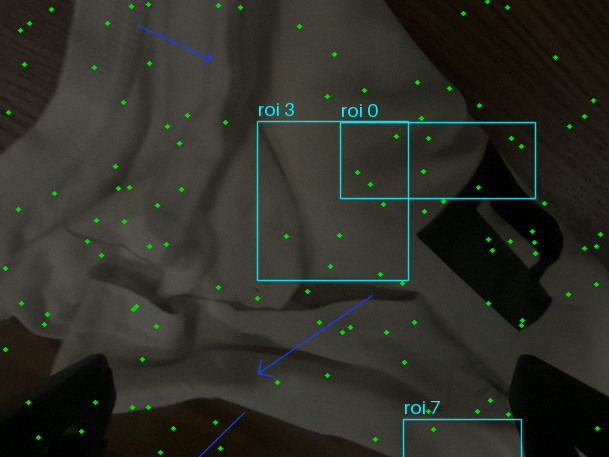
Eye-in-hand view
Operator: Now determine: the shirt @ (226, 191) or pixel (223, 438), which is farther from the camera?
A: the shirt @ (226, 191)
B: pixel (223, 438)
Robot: B: pixel (223, 438)
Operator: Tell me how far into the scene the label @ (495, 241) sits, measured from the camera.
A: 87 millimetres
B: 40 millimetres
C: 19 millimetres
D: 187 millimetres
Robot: D: 187 millimetres
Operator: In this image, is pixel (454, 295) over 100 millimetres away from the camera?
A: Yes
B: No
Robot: A: Yes
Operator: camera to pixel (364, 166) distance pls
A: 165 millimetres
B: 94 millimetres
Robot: A: 165 millimetres
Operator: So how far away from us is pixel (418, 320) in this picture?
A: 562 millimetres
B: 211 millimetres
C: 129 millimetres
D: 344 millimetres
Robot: B: 211 millimetres
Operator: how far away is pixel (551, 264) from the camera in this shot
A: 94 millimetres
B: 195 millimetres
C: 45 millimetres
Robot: B: 195 millimetres
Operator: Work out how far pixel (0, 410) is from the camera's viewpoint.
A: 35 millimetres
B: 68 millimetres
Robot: B: 68 millimetres
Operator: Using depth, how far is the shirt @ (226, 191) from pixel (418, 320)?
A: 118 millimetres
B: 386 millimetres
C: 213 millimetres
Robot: A: 118 millimetres
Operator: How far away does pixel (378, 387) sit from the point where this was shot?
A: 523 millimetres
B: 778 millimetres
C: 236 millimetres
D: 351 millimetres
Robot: C: 236 millimetres
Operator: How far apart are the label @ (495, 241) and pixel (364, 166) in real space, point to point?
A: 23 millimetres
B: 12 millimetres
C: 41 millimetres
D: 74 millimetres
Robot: D: 74 millimetres
